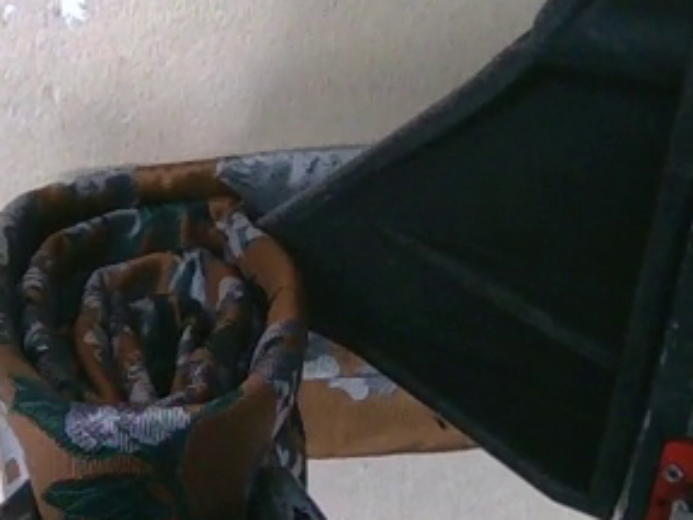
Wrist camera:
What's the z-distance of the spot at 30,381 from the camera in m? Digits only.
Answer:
0.117
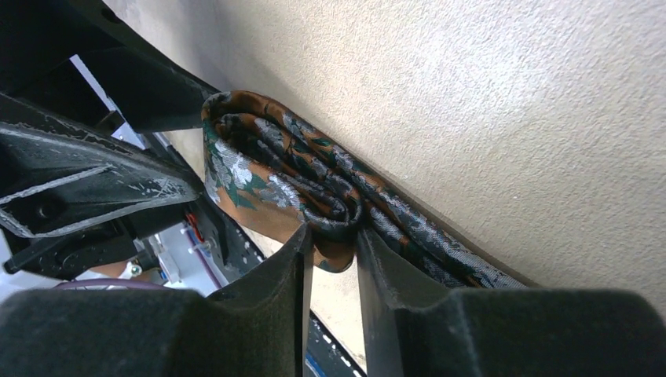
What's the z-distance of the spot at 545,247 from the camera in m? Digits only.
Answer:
0.094
